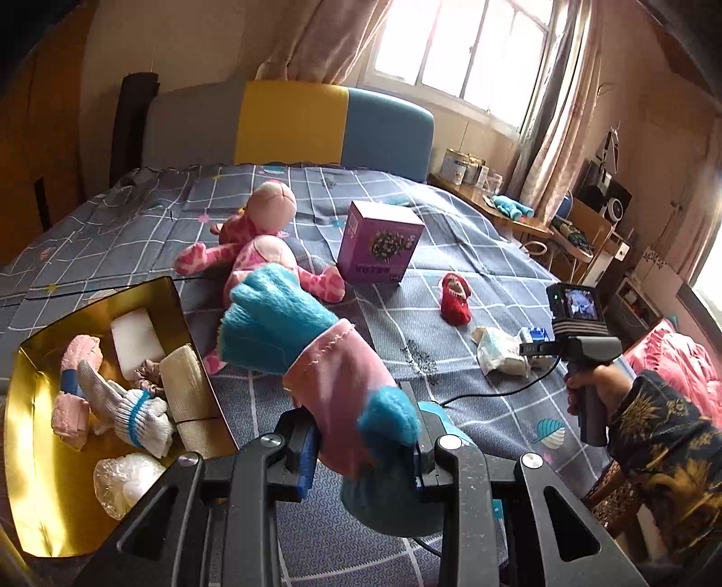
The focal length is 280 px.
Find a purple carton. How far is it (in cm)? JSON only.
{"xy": [382, 235], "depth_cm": 39.0}
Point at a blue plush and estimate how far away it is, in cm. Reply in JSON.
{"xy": [505, 204], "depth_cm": 102.2}
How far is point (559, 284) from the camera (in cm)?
30.3
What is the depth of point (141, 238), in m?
0.408
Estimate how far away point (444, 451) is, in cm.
7.1
